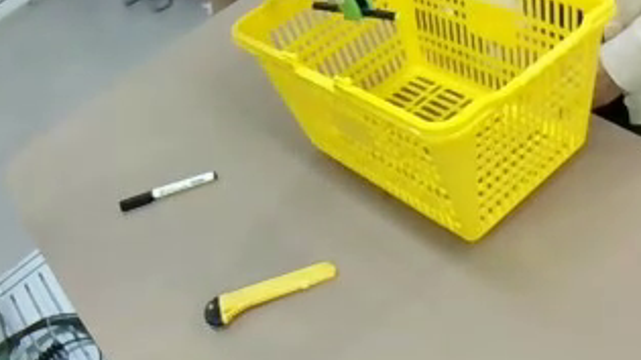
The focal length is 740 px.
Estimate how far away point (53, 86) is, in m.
3.227
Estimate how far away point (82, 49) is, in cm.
338.5
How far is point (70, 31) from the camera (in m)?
3.587
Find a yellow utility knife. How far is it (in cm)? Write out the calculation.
Pixel: (228, 306)
Opposite edges: (207, 317), (330, 263)
Size in pixels = sqrt((330 - 207)^2 + (317 - 263)^2) = 134 px
Physical size: about 14.1 cm
Distance = focal length * physical size / size in pixels = 740 * 14.1 / 134 = 77.9 cm
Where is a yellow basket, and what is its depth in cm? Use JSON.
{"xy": [491, 37], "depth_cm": 81.2}
